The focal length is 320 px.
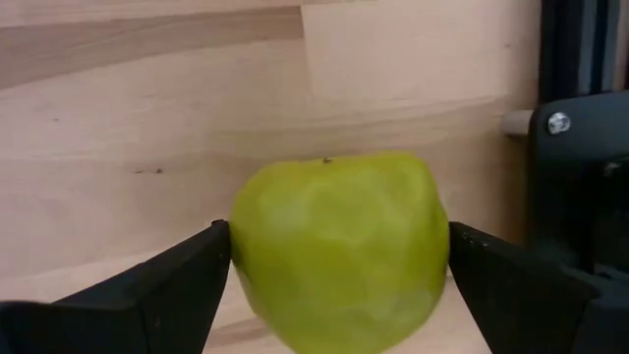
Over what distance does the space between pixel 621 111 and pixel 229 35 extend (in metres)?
0.17

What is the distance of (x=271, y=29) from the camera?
0.13 metres

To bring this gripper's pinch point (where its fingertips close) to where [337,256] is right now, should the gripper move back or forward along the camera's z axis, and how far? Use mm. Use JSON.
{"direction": "back", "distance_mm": 27}

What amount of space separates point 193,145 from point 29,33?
0.07m

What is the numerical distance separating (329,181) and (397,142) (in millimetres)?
78

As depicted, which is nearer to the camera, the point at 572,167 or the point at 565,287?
the point at 565,287

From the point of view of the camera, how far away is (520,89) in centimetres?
16.0

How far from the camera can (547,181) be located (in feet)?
0.47

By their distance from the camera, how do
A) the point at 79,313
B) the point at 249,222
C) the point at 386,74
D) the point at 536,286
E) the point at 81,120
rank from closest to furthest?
the point at 79,313
the point at 536,286
the point at 249,222
the point at 81,120
the point at 386,74

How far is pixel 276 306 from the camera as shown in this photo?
0.09 meters

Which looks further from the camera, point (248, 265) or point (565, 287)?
point (248, 265)

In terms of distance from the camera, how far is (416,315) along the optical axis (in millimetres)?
91

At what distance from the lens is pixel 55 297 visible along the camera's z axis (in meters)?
0.14

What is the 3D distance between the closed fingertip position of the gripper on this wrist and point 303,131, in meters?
0.05

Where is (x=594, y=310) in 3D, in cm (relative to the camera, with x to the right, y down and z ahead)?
(5.0, 2.3, 5.6)

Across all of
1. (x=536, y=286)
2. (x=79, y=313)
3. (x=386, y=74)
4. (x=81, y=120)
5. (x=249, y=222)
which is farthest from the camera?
(x=386, y=74)

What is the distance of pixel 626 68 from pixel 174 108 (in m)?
0.22

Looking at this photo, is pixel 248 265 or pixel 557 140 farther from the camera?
pixel 557 140

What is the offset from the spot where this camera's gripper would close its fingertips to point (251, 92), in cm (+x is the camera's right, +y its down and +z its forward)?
(-3.6, -5.5, 2.6)

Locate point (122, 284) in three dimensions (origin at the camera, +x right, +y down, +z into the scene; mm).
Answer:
(-38, 21, 63)

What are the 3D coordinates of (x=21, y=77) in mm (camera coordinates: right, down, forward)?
(-108, -38, 118)

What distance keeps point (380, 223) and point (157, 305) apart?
55 mm

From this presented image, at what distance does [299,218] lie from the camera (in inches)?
3.28

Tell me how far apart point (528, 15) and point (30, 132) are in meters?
0.23

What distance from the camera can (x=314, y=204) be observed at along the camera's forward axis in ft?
0.28

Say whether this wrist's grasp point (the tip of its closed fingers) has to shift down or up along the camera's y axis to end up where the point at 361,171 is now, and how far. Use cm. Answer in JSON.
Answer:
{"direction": "up", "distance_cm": 2.1}

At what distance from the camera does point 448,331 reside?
0.18 m
